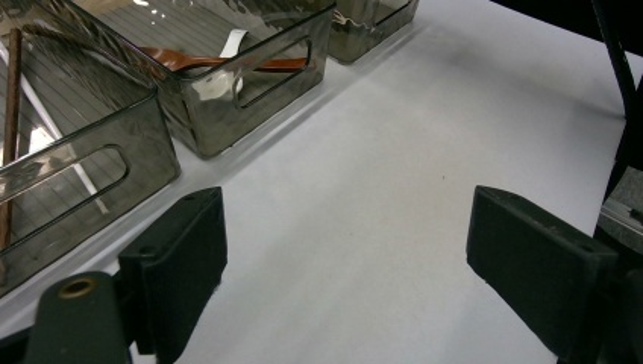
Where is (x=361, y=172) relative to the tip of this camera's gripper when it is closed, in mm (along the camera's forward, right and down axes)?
(152, 23, -16)

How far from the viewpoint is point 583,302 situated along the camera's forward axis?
0.214ft

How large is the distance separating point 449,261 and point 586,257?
173mm

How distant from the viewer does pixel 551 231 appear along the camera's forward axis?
73 mm

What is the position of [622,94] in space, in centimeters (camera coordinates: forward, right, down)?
(34.5, 31.7, -9.3)

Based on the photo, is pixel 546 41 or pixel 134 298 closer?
pixel 134 298

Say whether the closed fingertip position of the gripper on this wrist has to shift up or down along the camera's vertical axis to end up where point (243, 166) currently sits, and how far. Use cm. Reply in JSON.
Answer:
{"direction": "up", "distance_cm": 2.0}

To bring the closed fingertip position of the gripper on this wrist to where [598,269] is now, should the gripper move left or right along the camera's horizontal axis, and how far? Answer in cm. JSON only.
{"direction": "right", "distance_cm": 4.3}

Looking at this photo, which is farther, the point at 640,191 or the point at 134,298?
the point at 640,191

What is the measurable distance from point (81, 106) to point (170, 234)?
27.1cm

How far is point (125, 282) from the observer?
6.4 centimetres

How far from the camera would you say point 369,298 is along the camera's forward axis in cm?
20.6

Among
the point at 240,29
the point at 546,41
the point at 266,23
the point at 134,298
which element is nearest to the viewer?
the point at 134,298

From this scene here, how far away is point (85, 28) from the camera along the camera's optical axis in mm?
238

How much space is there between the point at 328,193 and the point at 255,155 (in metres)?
0.066

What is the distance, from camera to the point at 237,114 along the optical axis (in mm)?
247

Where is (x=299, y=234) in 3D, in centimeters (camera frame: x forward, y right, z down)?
(22.7, -1.5, 3.6)

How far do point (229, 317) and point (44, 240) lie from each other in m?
0.110

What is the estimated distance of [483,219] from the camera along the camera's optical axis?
0.092 metres

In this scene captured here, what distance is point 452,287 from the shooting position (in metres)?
0.216

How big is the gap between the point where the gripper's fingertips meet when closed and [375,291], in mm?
117

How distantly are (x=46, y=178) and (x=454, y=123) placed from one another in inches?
12.14

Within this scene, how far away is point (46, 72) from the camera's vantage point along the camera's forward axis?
289mm

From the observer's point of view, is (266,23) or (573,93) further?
(573,93)

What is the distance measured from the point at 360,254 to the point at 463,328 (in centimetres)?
7.7

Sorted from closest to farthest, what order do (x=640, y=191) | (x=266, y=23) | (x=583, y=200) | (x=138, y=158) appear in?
(x=138, y=158) < (x=583, y=200) < (x=266, y=23) < (x=640, y=191)

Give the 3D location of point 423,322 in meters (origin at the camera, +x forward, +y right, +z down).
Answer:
(0.201, 0.063, 0.086)
